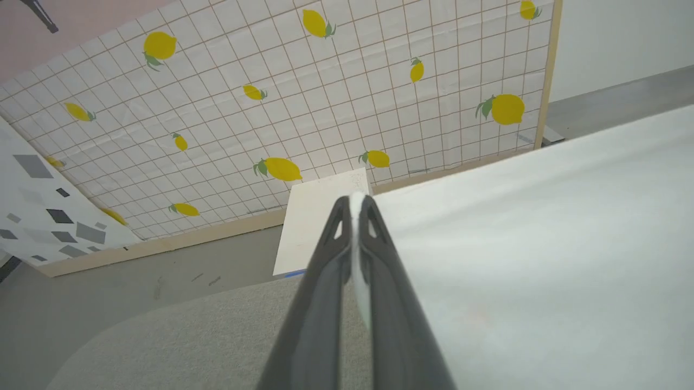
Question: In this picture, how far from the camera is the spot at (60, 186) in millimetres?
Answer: 702 mm

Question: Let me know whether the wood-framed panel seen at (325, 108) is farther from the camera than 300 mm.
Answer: yes

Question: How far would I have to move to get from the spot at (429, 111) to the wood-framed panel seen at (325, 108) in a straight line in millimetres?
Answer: 242 mm

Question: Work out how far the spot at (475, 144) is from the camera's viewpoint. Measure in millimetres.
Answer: 679 mm

